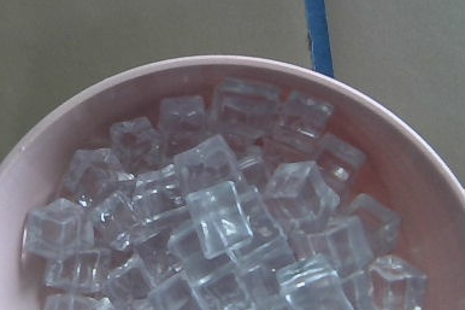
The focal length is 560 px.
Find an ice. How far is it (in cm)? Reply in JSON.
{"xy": [57, 228], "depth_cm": 25.0}
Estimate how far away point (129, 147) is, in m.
0.261
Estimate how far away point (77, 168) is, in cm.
26.1
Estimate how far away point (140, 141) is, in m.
0.260
